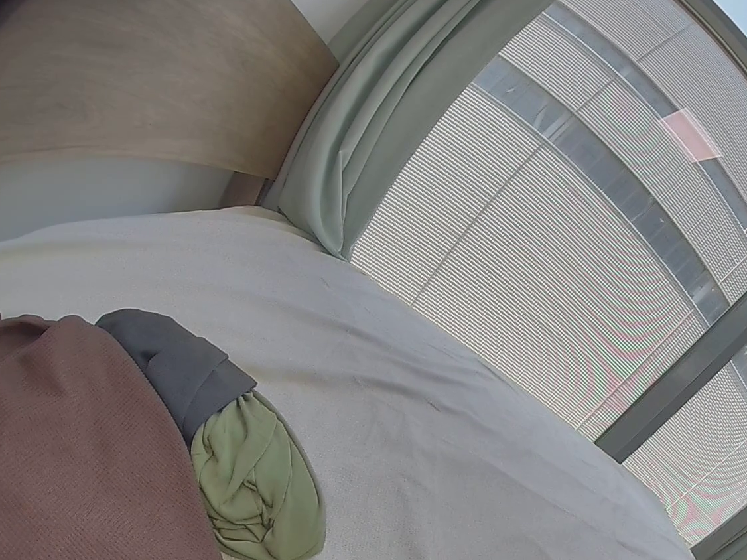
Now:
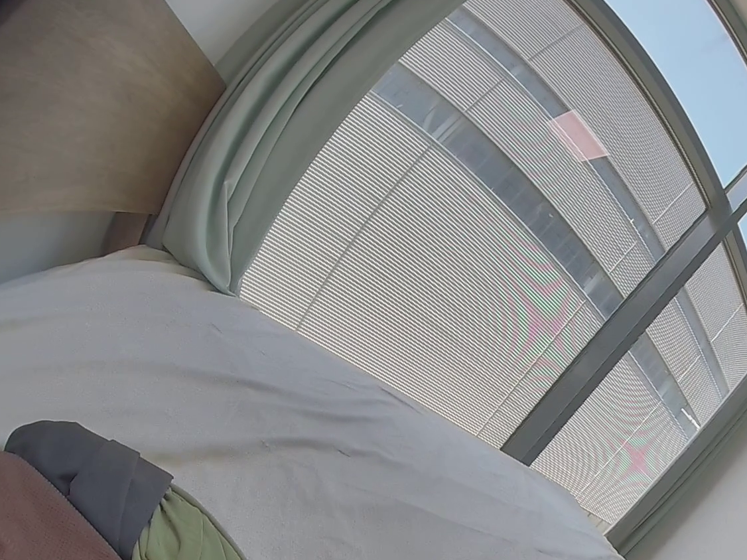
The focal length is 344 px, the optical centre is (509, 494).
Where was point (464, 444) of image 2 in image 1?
[556, 428]
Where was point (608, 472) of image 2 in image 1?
[701, 483]
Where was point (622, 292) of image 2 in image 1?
[730, 300]
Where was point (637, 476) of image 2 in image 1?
[732, 492]
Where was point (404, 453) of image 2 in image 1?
[495, 421]
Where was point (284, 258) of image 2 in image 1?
[395, 229]
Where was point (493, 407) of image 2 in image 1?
[590, 398]
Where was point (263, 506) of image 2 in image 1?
[343, 432]
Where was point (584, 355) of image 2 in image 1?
[689, 354]
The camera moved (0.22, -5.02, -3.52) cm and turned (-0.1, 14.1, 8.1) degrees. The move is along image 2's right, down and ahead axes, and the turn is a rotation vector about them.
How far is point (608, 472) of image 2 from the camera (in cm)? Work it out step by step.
Match in image 1: (701, 483)
Lens distortion: too large to triangulate
Estimated depth: about 191.7 cm
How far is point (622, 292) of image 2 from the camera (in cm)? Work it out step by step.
Match in image 1: (730, 300)
Lens distortion: too large to triangulate
Estimated depth: about 140.3 cm
